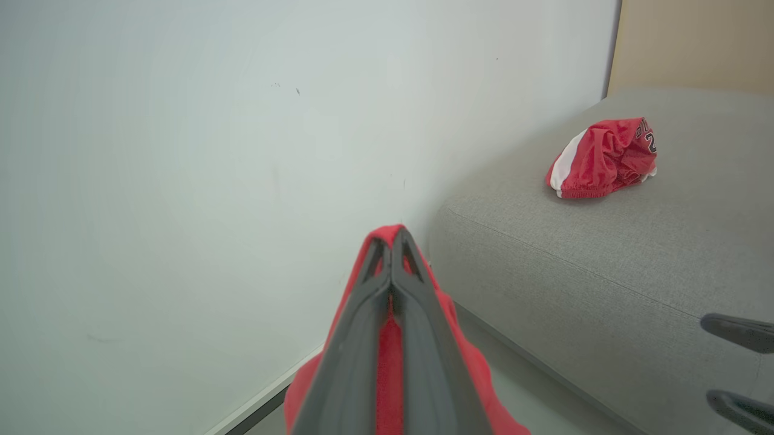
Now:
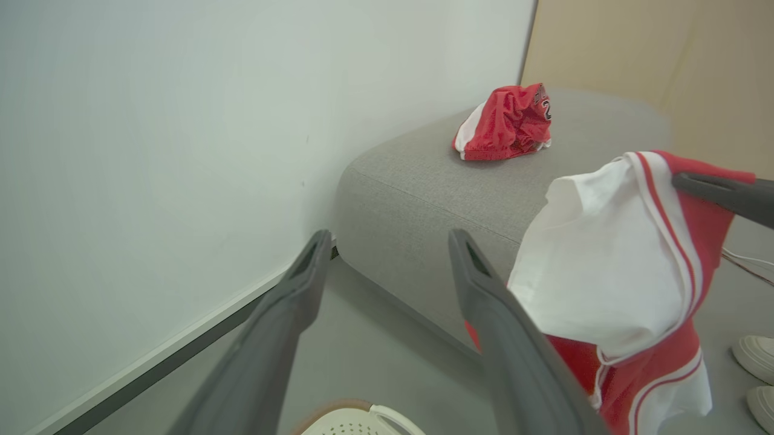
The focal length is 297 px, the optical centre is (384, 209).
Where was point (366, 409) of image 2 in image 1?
out of view
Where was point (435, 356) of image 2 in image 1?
[539, 389]
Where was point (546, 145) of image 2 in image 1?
[652, 174]
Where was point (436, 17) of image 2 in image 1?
[515, 46]
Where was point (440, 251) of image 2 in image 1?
[543, 291]
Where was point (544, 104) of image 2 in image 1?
[647, 137]
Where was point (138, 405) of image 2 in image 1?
[278, 416]
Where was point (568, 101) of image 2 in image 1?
[672, 112]
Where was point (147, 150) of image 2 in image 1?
[287, 213]
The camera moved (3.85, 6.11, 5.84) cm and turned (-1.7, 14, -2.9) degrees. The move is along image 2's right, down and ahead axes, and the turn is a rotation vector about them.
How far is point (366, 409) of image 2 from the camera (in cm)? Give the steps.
Match in image 1: out of view, so can't triangulate
Depth ≈ 37.2 cm
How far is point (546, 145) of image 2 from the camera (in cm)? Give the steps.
Match in image 1: (652, 174)
Lens distortion: too large to triangulate
Depth ≈ 53.5 cm
